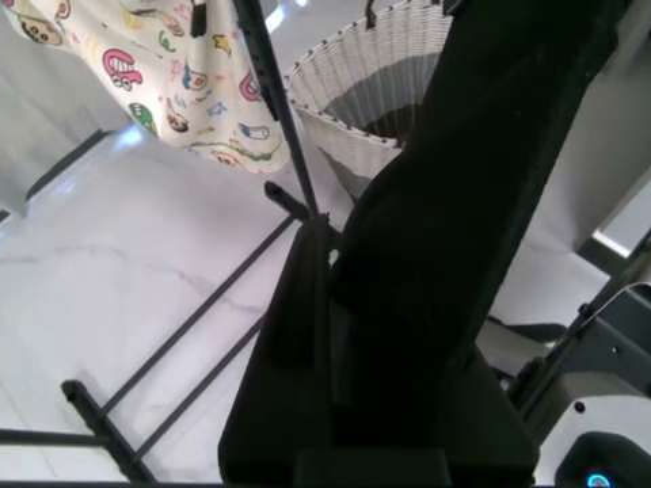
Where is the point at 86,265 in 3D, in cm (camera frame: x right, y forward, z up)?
(-68.1, 122.8, -6.1)

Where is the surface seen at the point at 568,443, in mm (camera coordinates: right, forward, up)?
(170, 310, -140)

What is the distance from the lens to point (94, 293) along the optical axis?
3.905ft

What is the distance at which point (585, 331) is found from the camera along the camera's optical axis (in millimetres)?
358

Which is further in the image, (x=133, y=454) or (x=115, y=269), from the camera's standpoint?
(x=115, y=269)

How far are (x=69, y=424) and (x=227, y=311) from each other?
0.463 metres

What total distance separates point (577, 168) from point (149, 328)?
3.941 ft

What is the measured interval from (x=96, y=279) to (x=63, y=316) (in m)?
0.128

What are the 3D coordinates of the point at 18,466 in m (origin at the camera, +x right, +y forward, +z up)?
(-0.724, 1.003, -0.527)

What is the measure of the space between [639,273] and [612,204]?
3.031 feet

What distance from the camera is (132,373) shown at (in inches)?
42.84

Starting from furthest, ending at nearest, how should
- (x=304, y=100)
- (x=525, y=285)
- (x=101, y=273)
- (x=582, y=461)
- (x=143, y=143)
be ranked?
(x=143, y=143), (x=101, y=273), (x=525, y=285), (x=304, y=100), (x=582, y=461)

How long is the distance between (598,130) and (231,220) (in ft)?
3.439

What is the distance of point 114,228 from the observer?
4.174 feet

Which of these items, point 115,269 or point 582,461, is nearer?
point 582,461

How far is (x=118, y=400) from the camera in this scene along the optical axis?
3.449ft

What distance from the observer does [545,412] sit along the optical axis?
32.5 cm

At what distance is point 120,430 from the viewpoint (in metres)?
1.026

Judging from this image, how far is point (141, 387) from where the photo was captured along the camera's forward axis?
1.063 m

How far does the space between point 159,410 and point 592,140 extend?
132.4 cm

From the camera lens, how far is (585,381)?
33.1cm

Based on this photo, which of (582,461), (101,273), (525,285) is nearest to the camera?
(582,461)

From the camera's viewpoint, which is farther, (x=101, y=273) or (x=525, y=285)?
(x=101, y=273)
